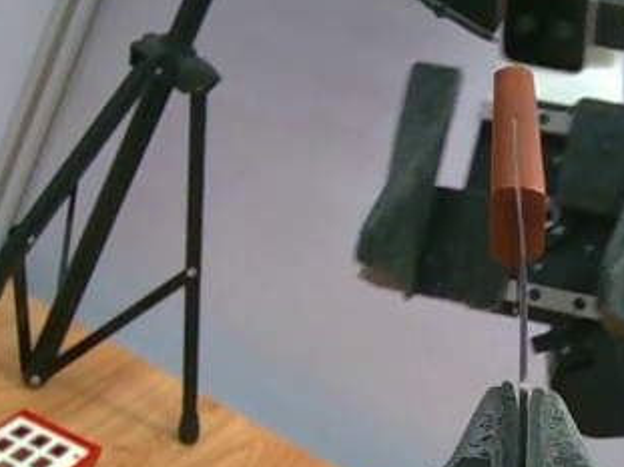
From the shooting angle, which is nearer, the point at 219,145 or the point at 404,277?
the point at 404,277

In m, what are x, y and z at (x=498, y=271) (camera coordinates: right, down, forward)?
(0.078, 0.016, 0.358)

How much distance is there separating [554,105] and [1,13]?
607mm

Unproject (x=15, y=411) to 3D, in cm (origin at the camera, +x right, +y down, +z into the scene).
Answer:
(-22.4, 14.2, 74.2)

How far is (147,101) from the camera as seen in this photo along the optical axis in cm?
69.5

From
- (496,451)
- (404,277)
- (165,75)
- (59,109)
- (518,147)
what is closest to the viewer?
(496,451)

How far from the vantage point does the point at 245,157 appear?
0.875 meters

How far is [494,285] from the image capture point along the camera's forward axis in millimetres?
359

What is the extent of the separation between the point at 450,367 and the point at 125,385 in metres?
0.296

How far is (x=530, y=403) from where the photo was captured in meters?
0.130

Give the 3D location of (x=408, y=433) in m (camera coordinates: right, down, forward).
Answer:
(0.096, 0.201, 0.861)

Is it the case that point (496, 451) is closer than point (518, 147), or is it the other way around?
point (496, 451)

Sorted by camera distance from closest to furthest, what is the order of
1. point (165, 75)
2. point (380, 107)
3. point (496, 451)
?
point (496, 451) → point (165, 75) → point (380, 107)

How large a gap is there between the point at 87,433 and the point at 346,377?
0.244 m

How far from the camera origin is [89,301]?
948 millimetres

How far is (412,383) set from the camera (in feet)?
2.797

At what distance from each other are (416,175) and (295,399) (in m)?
0.578

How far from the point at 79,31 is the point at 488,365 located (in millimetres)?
502

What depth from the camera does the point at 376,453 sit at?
87.4 cm

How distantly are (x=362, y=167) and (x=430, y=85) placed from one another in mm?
462

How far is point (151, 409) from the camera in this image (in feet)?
2.672

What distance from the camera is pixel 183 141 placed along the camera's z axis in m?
0.893

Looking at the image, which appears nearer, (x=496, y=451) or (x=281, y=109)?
(x=496, y=451)
